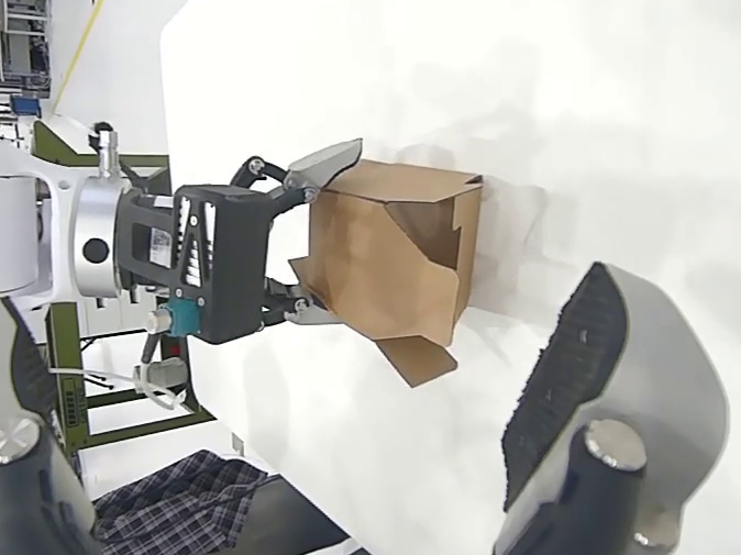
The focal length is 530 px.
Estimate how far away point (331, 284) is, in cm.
33.3
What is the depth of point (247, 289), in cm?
23.3
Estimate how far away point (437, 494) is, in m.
0.40
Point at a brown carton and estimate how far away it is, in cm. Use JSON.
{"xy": [391, 256], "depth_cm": 28.5}
